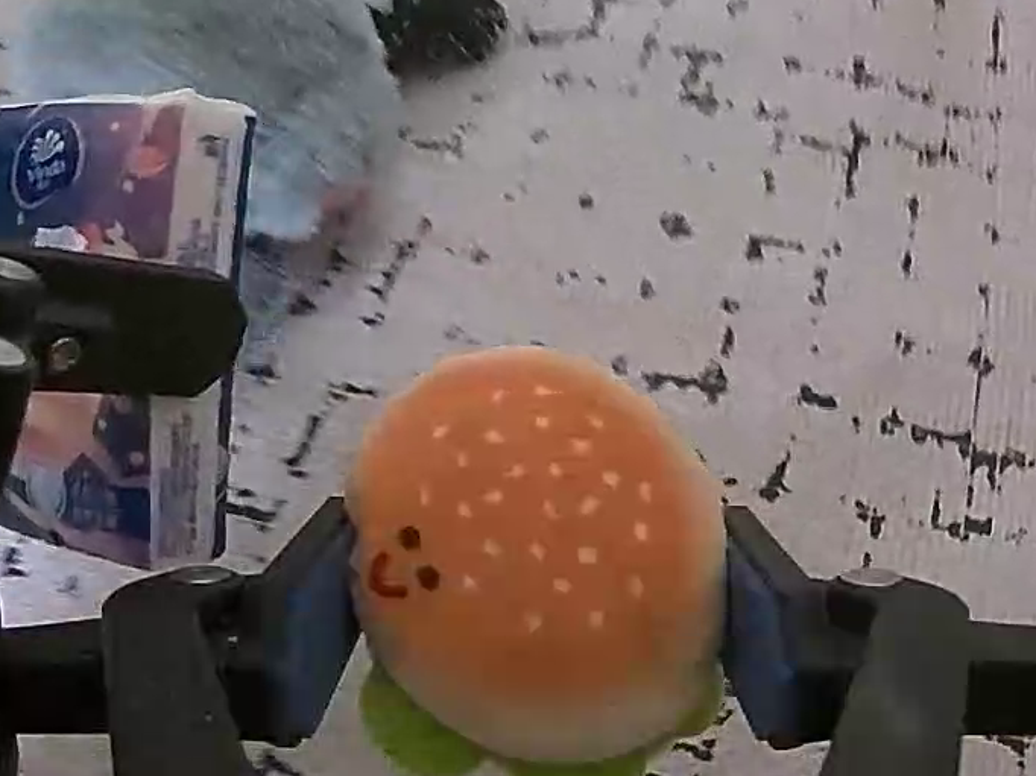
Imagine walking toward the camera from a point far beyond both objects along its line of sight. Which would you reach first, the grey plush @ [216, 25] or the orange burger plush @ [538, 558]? the grey plush
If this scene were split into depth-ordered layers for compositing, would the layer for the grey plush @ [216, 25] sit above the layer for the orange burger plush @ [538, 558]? no
